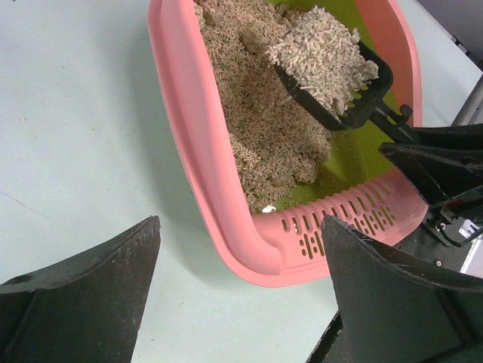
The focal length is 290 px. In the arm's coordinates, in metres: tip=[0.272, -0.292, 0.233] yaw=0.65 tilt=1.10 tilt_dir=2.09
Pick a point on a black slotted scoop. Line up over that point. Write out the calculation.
Black slotted scoop: at (367, 106)
Going straight down, the gripper lands at: (208, 232)
Error right in the image ≈ 0.146 m
Error up in the image ≈ 0.120 m
Image right, in the arm's axes = (cos(yaw), sin(yaw)) = (cos(0.65), sin(0.65)) = (0.796, 0.605)
Image up, in the arm's axes = (-sin(yaw), cos(yaw)) = (-0.605, 0.796)
Move = error right × image right + error up × image up = 0.146 × (0.796, 0.605) + 0.120 × (-0.605, 0.796) = (0.044, 0.184) m
Target = tip + move = (0.272, -0.292) + (0.044, 0.184) = (0.316, -0.108) m
Length of the move = √(0.044² + 0.184²) = 0.189 m
Lined up to begin with (within 0.02 m)? 0.189 ≥ 0.02, so no
